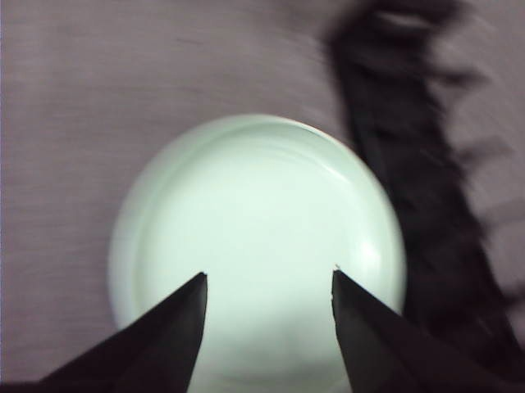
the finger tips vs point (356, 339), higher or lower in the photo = higher
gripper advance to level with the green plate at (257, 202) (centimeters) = 16
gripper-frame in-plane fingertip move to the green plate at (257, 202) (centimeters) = left 1, down 4
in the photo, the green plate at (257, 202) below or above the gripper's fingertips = above
